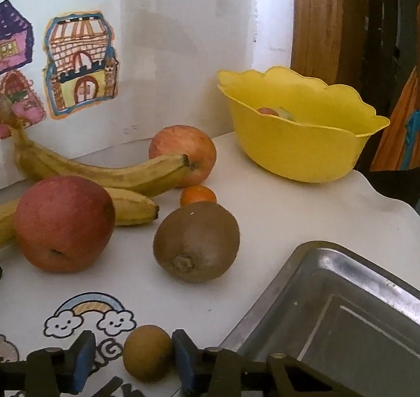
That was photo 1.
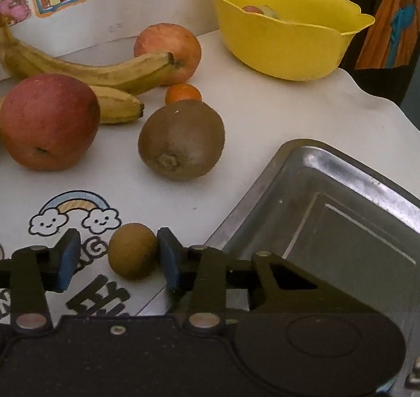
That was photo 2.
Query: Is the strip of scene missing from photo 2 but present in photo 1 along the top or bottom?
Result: top
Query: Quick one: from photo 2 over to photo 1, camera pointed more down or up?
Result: up
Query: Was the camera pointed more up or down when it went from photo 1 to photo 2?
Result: down
